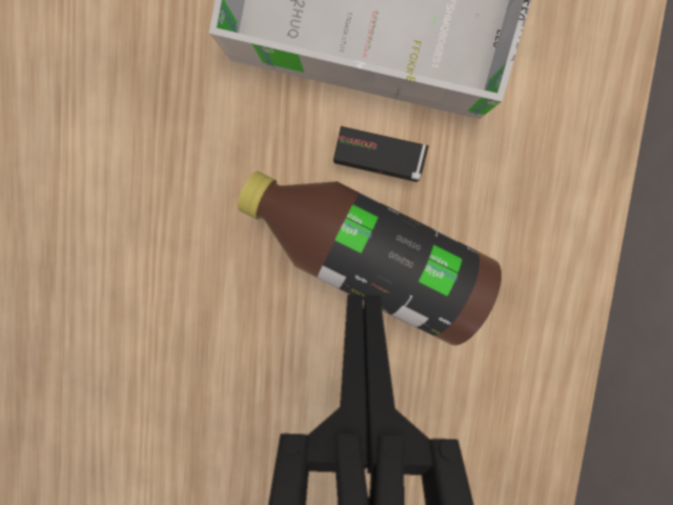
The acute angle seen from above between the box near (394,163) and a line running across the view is 13°.
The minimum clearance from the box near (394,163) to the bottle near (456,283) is 18mm.
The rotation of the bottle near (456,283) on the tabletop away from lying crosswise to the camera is 26°.
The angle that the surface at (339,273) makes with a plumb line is 54°.
